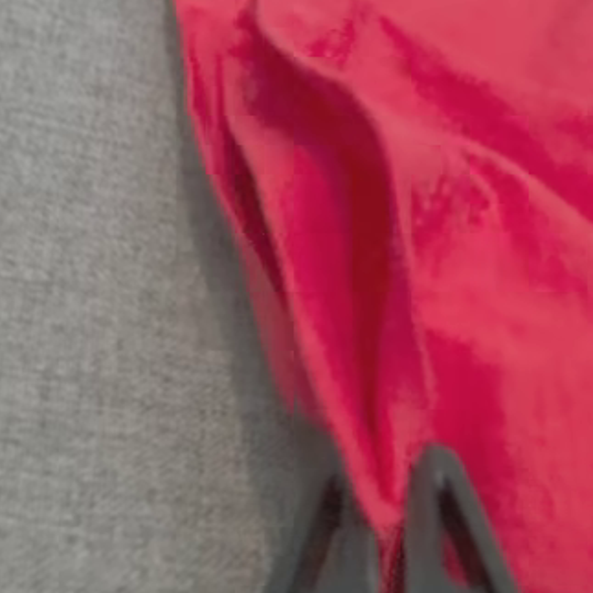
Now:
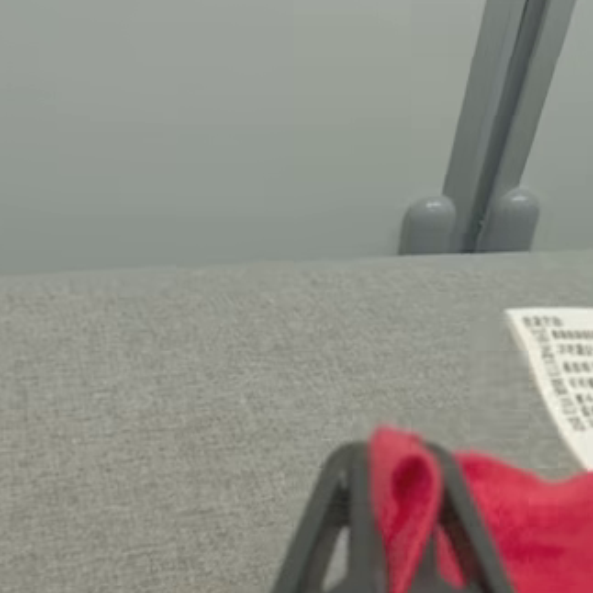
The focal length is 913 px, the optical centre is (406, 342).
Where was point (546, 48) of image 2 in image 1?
out of view
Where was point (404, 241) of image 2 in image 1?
out of view
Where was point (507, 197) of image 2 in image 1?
out of view
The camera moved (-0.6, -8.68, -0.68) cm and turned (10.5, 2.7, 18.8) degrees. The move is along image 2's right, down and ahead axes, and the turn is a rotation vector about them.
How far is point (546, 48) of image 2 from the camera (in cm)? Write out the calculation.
In image 1: out of view, so can't triangulate
Estimated depth ≈ 59.5 cm
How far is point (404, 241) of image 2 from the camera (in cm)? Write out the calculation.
In image 1: out of view, so can't triangulate
Estimated depth ≈ 64.5 cm
